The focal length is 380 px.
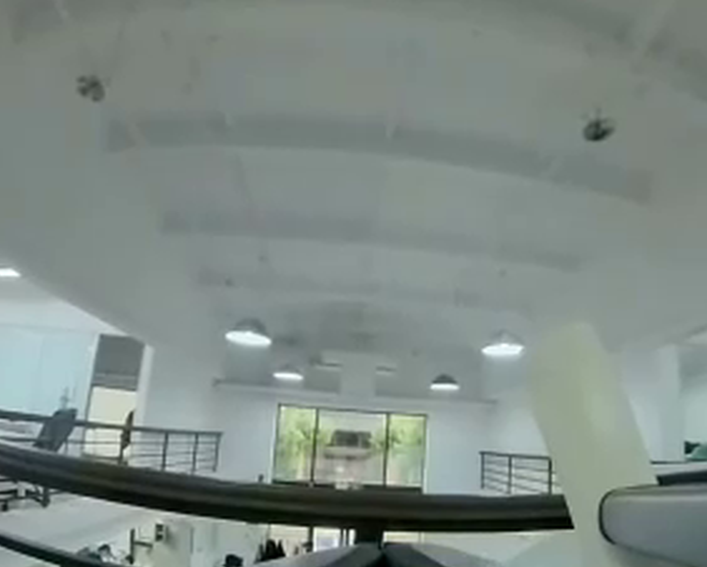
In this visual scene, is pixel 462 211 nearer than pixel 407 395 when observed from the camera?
Yes

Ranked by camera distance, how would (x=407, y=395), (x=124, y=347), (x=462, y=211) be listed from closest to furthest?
(x=462, y=211), (x=124, y=347), (x=407, y=395)

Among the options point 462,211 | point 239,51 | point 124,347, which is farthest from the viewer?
point 124,347

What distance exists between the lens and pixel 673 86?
219.8 centimetres

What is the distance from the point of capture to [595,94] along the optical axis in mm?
2533

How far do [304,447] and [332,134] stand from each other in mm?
5672

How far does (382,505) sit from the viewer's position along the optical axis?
0.666m

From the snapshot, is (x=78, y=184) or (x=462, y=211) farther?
(x=462, y=211)

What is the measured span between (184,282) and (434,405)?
15.427ft

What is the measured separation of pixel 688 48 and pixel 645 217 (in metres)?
2.179

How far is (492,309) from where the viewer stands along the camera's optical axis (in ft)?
18.440

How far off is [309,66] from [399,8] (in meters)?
0.840

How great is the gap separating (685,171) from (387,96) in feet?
9.601

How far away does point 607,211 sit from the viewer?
3.702m

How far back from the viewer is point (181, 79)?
2.921 metres

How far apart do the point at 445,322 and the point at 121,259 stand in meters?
4.761

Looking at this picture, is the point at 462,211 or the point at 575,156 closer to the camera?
the point at 575,156

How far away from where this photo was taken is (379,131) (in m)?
3.417

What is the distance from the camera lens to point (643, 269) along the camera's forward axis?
4075 mm

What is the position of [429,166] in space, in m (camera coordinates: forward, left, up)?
(3.633, -0.727, 1.149)

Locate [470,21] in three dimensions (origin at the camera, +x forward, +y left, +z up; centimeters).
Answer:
(226.5, -73.0, 176.9)

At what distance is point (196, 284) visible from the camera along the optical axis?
5689mm

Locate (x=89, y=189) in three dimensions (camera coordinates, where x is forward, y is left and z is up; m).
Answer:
(3.420, 2.611, 1.003)
